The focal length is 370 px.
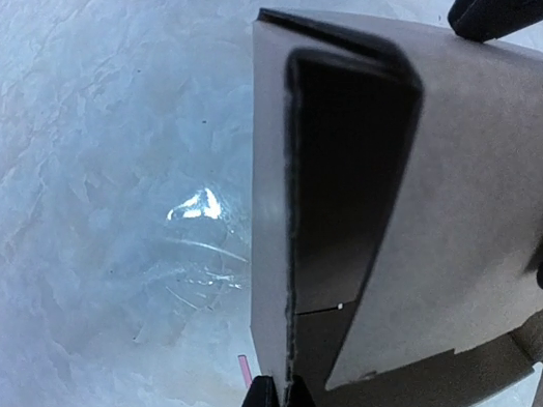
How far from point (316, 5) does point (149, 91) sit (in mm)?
121

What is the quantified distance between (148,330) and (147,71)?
163 mm

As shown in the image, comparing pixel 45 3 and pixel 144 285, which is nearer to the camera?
pixel 144 285

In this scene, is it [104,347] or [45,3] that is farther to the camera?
[45,3]

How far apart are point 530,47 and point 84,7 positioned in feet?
1.10

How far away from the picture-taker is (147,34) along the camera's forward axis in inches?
8.79

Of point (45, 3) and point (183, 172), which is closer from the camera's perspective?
point (183, 172)

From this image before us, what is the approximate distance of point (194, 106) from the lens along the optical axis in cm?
21.3

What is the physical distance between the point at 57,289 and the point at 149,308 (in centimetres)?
7.0

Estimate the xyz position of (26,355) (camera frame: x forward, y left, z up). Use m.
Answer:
(0.206, 0.176, -0.109)

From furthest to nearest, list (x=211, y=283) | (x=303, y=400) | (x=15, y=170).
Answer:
(x=15, y=170) → (x=211, y=283) → (x=303, y=400)

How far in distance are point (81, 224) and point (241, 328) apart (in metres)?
0.12

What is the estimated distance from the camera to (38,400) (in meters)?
0.20

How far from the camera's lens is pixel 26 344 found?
20.7 cm

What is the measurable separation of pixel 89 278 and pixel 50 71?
156 millimetres

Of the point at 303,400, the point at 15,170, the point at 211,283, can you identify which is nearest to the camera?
the point at 303,400

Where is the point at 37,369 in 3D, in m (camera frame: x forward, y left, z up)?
(0.204, 0.166, -0.117)

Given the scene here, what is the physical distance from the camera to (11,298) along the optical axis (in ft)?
0.69

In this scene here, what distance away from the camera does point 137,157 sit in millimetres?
213

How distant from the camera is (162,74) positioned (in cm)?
21.8

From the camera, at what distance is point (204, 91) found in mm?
214

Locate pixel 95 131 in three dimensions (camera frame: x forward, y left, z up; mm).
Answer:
(218, 115, 48)

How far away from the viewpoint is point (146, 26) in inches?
8.83
